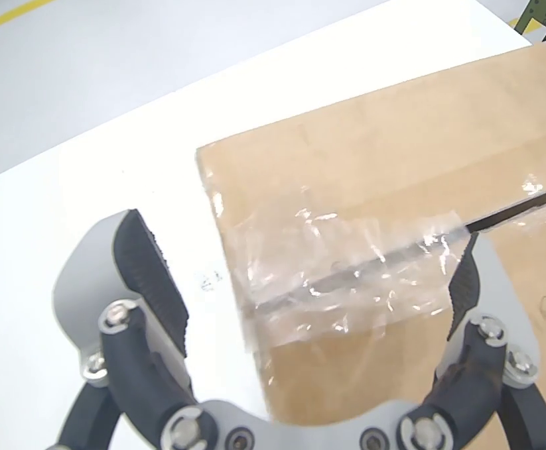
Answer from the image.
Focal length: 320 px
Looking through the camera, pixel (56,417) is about 32.3 centimetres away.
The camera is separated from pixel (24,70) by 146.4 centimetres.
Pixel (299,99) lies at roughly 43.9 centimetres from the camera.
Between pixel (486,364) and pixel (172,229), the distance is 35.9 centimetres.
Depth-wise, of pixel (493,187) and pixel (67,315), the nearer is pixel (67,315).
